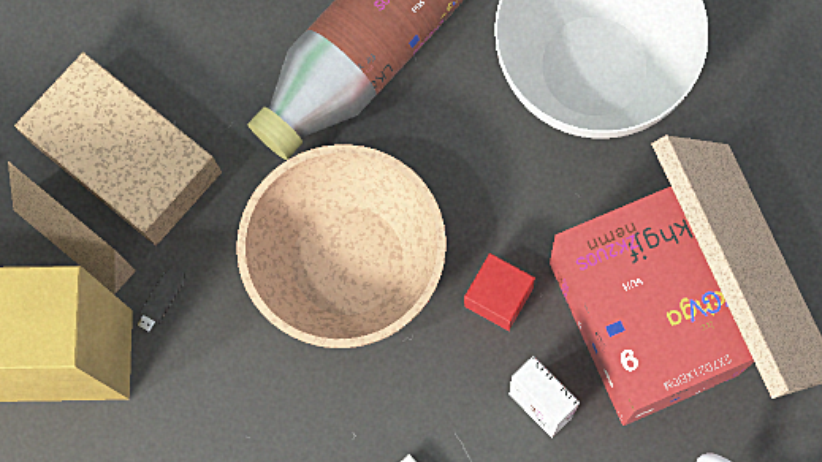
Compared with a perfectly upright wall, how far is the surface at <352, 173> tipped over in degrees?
28°
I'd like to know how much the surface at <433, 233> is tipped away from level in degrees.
69°
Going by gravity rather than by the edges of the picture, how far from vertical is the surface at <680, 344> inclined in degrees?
90°
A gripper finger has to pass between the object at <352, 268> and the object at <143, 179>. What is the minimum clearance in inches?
1.4 inches
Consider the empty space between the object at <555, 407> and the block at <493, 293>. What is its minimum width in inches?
1.1 inches
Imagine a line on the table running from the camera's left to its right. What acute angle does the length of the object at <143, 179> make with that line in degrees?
40°
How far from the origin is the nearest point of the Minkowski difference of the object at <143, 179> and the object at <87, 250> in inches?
0.7 inches
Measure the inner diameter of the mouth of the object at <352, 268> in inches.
4.1 inches
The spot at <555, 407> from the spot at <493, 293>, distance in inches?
3.4 inches
